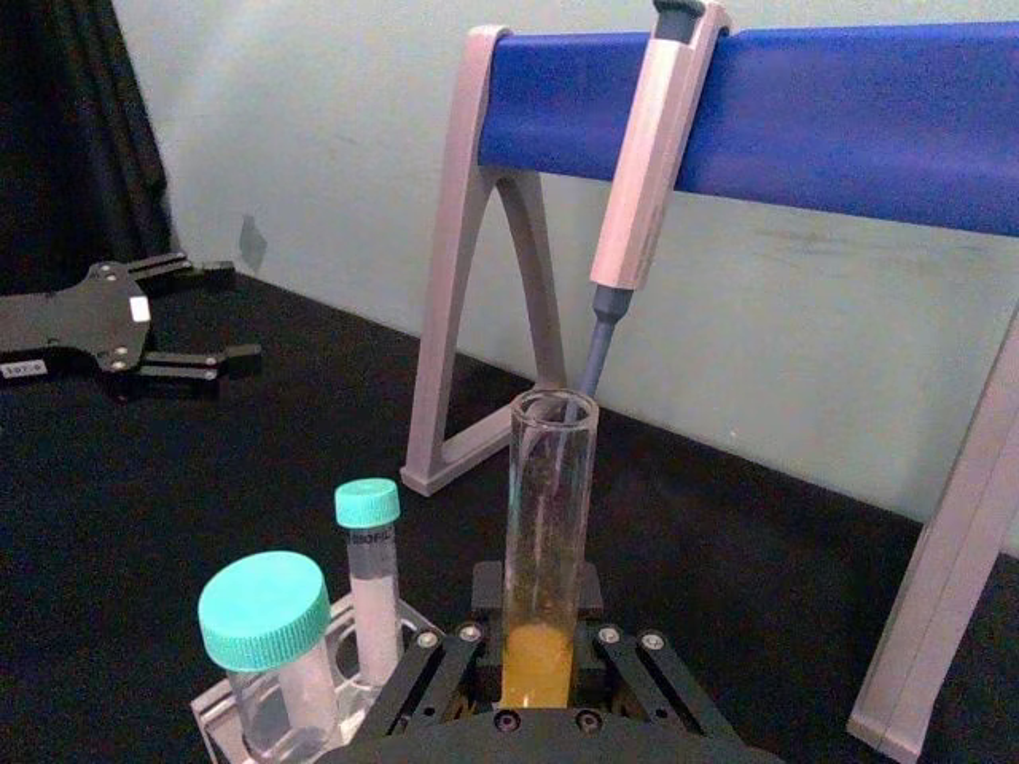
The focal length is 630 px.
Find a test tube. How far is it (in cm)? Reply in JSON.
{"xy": [366, 502], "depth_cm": 20.7}
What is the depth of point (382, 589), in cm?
21.4
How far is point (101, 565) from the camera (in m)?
0.35
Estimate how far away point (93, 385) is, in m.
0.55
